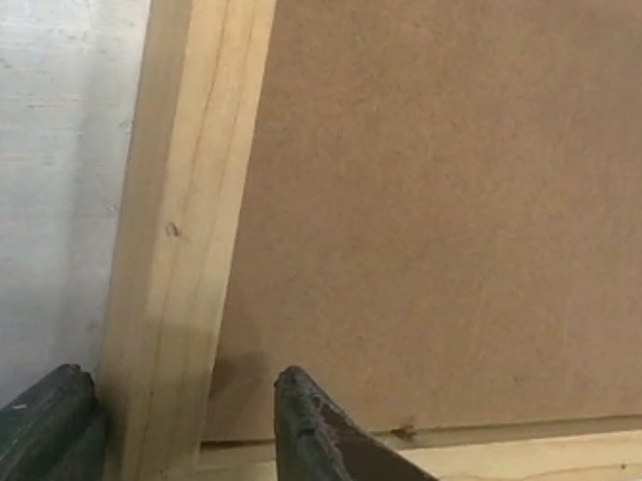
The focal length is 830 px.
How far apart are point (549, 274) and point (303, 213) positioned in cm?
7.3

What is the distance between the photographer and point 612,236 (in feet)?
0.704

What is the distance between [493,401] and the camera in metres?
0.204

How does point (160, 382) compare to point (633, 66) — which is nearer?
point (160, 382)

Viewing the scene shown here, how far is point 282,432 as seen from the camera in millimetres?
118

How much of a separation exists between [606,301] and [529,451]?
0.141ft

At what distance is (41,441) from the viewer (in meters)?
0.099

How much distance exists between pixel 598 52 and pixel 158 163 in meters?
0.111

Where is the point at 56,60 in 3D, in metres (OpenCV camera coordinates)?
(-0.042, -0.029, 0.130)

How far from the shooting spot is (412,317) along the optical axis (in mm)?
182

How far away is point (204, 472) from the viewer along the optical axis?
151mm

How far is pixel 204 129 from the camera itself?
13.4cm

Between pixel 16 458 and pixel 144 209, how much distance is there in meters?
0.055

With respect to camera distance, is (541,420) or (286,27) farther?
(541,420)

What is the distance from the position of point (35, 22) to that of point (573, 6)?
0.117 metres

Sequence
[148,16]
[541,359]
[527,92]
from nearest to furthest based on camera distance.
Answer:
1. [148,16]
2. [527,92]
3. [541,359]

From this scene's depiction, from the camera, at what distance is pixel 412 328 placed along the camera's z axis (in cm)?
18.3

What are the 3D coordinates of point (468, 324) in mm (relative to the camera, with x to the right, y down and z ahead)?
(32, 19, 193)

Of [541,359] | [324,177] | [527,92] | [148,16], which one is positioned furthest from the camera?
[541,359]

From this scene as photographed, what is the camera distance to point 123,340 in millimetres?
141

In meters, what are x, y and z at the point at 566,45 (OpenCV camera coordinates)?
(0.052, -0.042, 0.190)

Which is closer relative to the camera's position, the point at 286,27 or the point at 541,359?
the point at 286,27
